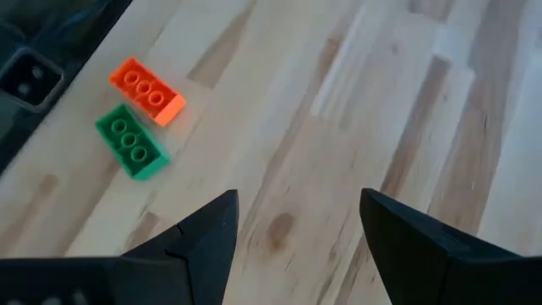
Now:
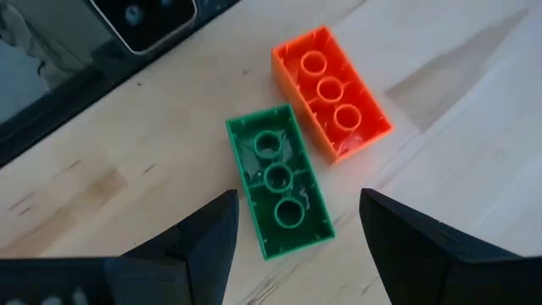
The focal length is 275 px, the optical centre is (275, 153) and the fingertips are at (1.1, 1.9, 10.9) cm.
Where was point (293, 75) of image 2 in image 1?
[122, 88]
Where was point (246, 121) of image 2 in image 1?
[103, 120]
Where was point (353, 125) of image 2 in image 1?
[159, 101]
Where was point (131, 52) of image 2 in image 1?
[34, 109]
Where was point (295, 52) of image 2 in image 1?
[120, 76]
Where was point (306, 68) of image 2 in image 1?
[127, 82]
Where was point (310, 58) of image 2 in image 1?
[129, 76]
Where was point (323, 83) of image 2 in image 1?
[139, 86]
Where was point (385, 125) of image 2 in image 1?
[174, 94]
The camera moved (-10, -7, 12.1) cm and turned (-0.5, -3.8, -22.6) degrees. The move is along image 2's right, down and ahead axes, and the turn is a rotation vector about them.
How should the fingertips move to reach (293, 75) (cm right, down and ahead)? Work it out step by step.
Same point in image 1: (122, 88)
Lens distortion: small
Without the rotation = (122, 88) rotated by (0.5, 3.8, 22.6) degrees = (180, 39)
Disparity in x = 180 - 293 = -113 px
Pixels from centre = 180 - 275 = -95 px
Depth = (focal length · move right - pixels from centre · move ahead) / disparity = (275 · (-10) - (-95) · 12.1) / (-113) = (-2750 - (-1149.5)) / (-113) = -1600.5 / (-113) = 14.2 cm
Right of the camera = (x - centre x) · depth / focal length = (293 - 275) · 14.2 / 275 = 0.9 cm
Down from the camera = (y - centre y) · depth / focal length = (75 - 153) · 14.2 / 275 = -4.0 cm
From the fingertips = (right, down, depth) - fingertips = (0.9, -4.0, 14.2) - (1.1, 1.9, 10.9) = (-0.2, -5.9, 3.3) cm
If I closed now, would that point be between the fingertips? no
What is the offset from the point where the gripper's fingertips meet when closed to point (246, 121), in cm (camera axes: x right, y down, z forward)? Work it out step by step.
Same point in image 1: (103, 120)
Lens distortion: small
Without the rotation = (103, 120) rotated by (0.5, 3.8, 22.6) degrees = (152, 61)
Disparity in x = 152 - 246 = -94 px
Pixels from centre = 152 - 275 = -123 px
Depth = (focal length · move right - pixels from centre · move ahead) / disparity = (275 · (-10) - (-123) · 12.1) / (-94) = (-2750 - (-1488.3)) / (-94) = -1261.7 / (-94) = 13.4 cm
Right of the camera = (x - centre x) · depth / focal length = (246 - 275) · 13.4 / 275 = -1.4 cm
Down from the camera = (y - centre y) · depth / focal length = (121 - 153) · 13.4 / 275 = -1.6 cm
From the fingertips = (right, down, depth) - fingertips = (-1.4, -1.6, 13.4) - (1.1, 1.9, 10.9) = (-2.5, -3.5, 2.5) cm
If I closed now, would that point be between the fingertips? no
